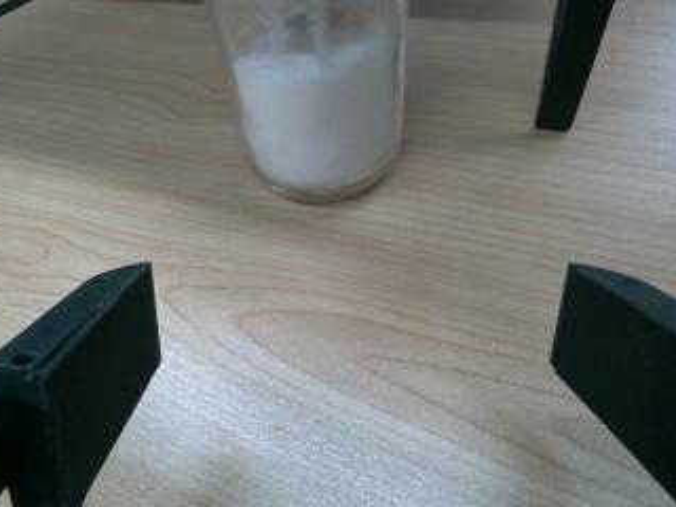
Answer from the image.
distance from camera to the white powder seen at (320, 117): 19.9 cm
further back: the spot at pixel (110, 157) or the spot at pixel (301, 178): The spot at pixel (110, 157)
the white powder seen at (320, 117) distance from the spot at pixel (383, 138): 3.8 cm
direct distance the spot at pixel (110, 157)–the spot at pixel (440, 366): 22.3 cm
the spot at pixel (32, 258) depth: 21.3 cm
the spot at pixel (336, 176) z distance from camera: 22.0 cm
depth at the spot at pixel (440, 366): 16.6 cm
the spot at pixel (383, 138) z distance from camera: 22.2 cm
